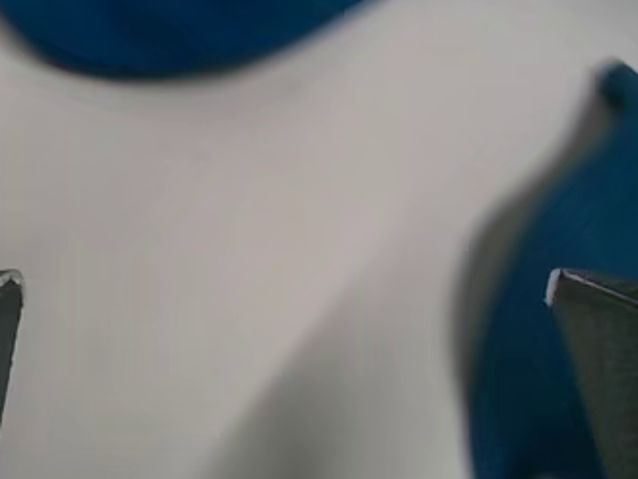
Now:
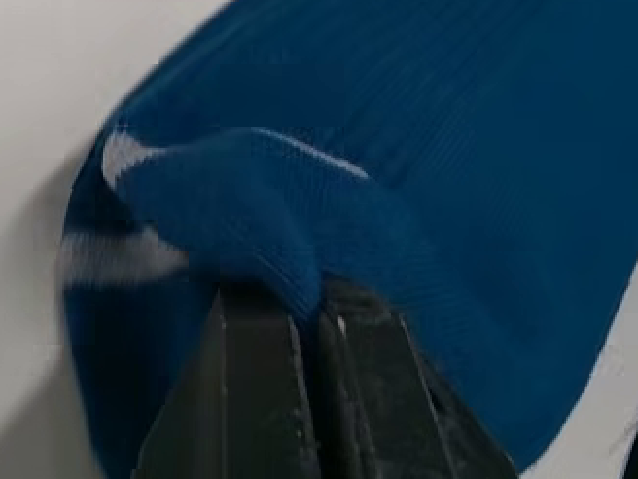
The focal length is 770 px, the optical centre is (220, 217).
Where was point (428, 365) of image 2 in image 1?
on the gripper
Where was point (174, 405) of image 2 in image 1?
on the gripper
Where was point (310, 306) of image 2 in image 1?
on the gripper
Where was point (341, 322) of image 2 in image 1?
on the gripper
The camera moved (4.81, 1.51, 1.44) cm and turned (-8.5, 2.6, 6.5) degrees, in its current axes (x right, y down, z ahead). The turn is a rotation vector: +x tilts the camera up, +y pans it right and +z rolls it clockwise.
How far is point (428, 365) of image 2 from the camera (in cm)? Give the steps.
Match in image 1: it moves with the camera, so can't triangulate
Depth: about 7.2 cm
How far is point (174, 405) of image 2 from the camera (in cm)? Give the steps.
Match in image 1: it moves with the camera, so can't triangulate
Depth: about 7.1 cm
